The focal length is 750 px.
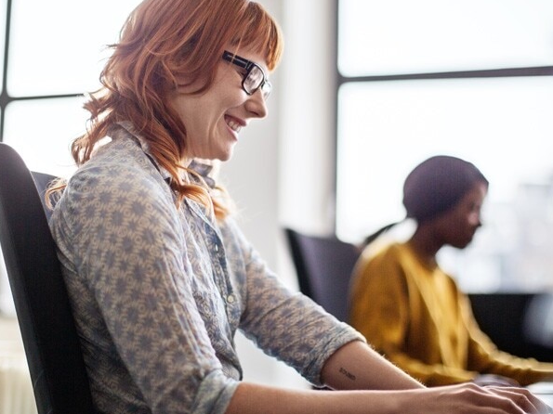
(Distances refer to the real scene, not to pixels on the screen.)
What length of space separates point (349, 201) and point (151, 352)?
8.38 feet

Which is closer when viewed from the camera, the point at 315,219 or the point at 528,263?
the point at 528,263

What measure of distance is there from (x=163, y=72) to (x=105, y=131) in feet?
0.37

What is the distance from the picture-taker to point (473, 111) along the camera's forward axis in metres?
3.13

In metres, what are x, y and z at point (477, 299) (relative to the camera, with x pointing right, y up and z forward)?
(0.64, -0.30, 2.41)

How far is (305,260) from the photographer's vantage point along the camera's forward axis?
1.76 meters

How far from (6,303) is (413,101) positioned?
7.32ft

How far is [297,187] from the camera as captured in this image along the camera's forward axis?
3.03 m

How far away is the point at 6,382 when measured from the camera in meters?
3.40

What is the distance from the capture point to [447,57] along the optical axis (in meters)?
3.18

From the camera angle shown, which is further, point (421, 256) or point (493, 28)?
point (493, 28)

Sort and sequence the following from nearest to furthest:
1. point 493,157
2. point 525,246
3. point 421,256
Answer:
point 525,246 → point 421,256 → point 493,157

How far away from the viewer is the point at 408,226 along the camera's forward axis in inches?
88.5

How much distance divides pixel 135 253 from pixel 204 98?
38 centimetres

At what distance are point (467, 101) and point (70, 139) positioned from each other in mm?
2329

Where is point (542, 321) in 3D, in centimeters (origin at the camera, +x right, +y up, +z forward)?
(68, -30, 193)

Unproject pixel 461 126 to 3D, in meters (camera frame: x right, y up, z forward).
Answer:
(0.77, 0.34, 3.14)

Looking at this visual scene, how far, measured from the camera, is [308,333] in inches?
44.4

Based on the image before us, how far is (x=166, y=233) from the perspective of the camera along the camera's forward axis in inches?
31.4

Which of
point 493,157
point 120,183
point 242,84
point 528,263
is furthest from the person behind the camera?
point 493,157

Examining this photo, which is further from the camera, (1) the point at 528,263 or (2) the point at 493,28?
(2) the point at 493,28

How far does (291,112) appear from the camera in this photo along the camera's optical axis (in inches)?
117

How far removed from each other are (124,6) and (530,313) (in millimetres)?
2421
